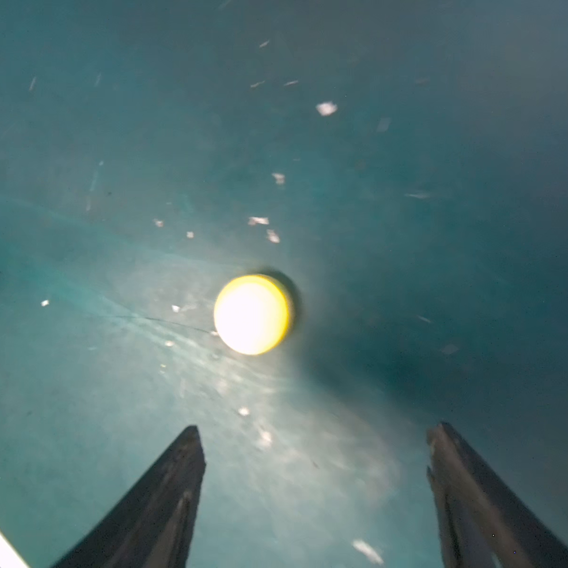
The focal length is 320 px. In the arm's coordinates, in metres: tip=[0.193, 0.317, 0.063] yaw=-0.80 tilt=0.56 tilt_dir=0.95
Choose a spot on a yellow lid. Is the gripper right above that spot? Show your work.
Yellow lid: at (252, 315)
Going straight down, the gripper lands at: (324, 394)
Error right in the image ≈ -0.031 m
Error up in the image ≈ 0.034 m
Image right, in the arm's axes = (cos(yaw), sin(yaw)) = (cos(-0.80), sin(-0.80)) = (0.697, -0.717)
Image up, in the arm's axes = (-sin(yaw), cos(yaw)) = (0.717, 0.697)
Move = error right · image right + error up · image up = -0.031 · (0.697, -0.717) + 0.034 · (0.717, 0.697) = (0.003, 0.046) m
New position = tip + move = (0.193, 0.317) + (0.003, 0.046) = (0.196, 0.363) m
Distance to move = √(0.003² + 0.046²) = 0.046 m
Lined up (within 0.02 m)? 0.046 ≥ 0.02, so no
